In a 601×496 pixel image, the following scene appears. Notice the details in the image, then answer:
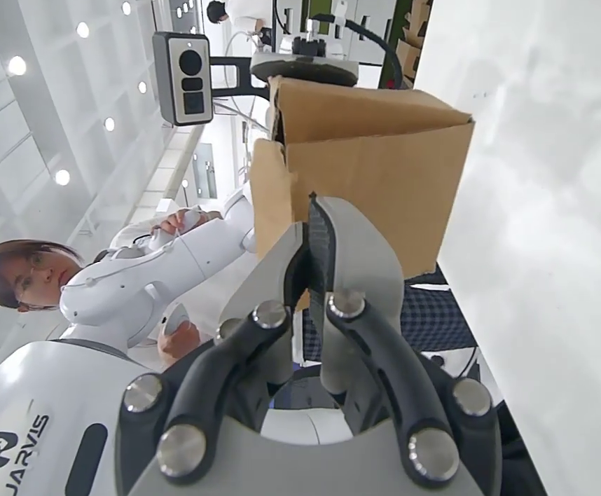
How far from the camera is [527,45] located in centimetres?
28.7

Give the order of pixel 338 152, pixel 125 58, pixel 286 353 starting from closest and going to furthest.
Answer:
pixel 286 353, pixel 338 152, pixel 125 58

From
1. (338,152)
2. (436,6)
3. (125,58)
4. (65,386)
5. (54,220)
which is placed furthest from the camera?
(125,58)

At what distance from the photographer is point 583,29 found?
22.6 cm

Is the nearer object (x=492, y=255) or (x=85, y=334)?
(x=492, y=255)

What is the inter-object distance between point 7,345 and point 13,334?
13.1 centimetres

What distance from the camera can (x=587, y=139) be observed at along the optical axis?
0.780 feet

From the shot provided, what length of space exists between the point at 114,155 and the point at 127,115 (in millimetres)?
728

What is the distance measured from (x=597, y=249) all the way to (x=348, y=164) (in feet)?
0.779

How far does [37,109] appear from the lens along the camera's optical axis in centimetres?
394.0

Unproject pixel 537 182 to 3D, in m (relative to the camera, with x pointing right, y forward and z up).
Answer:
(0.227, 0.296, 0.062)

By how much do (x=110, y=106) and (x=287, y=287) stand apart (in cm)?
601.3

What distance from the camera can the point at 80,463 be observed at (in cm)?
33.4

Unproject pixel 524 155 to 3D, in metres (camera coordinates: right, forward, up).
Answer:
(0.225, 0.308, 0.092)

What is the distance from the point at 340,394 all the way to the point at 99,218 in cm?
573.7

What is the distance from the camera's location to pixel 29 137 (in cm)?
388.5

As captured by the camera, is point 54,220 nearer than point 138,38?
Yes

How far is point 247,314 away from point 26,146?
5062 mm

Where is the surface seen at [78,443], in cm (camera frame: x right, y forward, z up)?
(-22.0, 34.2, -19.3)

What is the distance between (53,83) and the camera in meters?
3.967

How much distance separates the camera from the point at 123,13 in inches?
194.33

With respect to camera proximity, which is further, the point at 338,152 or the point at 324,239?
the point at 338,152

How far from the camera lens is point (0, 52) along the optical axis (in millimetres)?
3567
